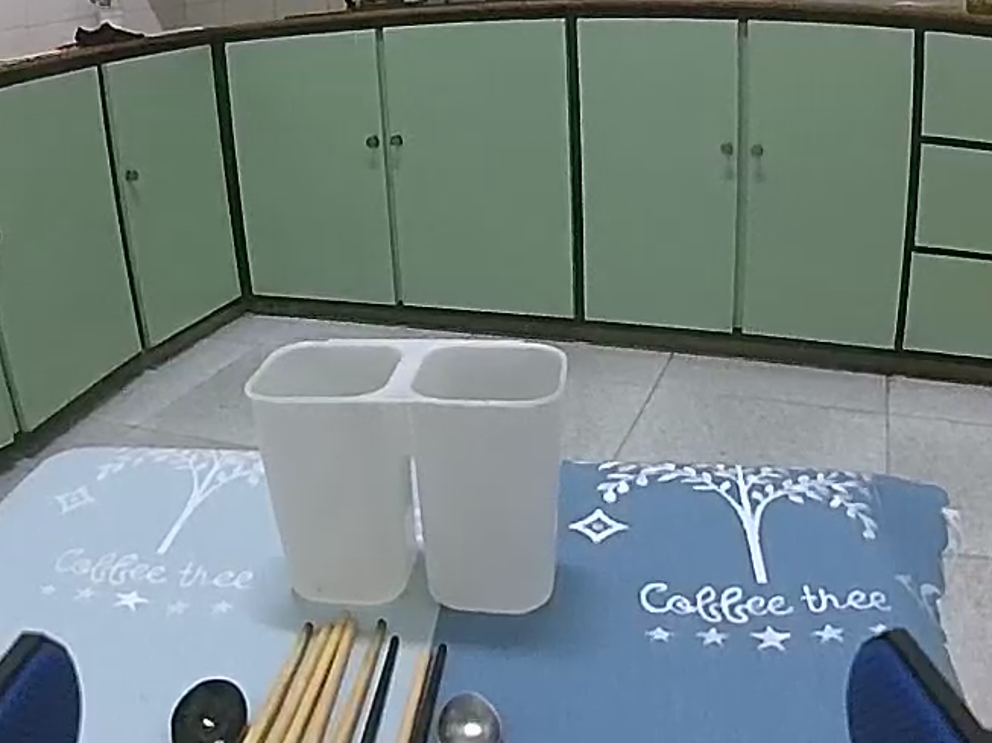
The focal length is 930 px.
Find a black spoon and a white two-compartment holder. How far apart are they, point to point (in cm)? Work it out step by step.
Black spoon: at (213, 717), depth ≈ 38.6 cm
White two-compartment holder: at (356, 415), depth ≈ 42.7 cm
Gap across the image ≈ 14.8 cm
Depth gap = 42.7 − 38.6 = 4.1 cm
Distance = √(gap across the image² + depth gap²) = √(14.8² + 4.1²) = 15.4 cm
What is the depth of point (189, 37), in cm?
214.2
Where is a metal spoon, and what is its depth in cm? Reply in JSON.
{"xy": [465, 724], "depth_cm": 38.6}
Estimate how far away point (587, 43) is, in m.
1.877
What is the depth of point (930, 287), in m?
1.787
